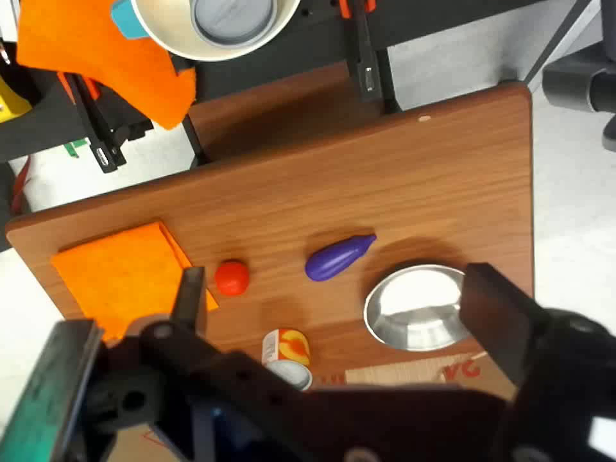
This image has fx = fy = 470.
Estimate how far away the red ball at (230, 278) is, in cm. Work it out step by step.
True size ≈ 4.4 cm
Edge pixels: (230, 259), (230, 296)
Size in the image = 296 − 259 = 37 px
Distance from the camera = focal length × true size ÷ size in the image = 470 × 4.4 ÷ 37 = 55.9 cm
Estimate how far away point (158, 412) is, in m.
0.12
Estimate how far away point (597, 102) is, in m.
0.57
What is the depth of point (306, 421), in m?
0.08
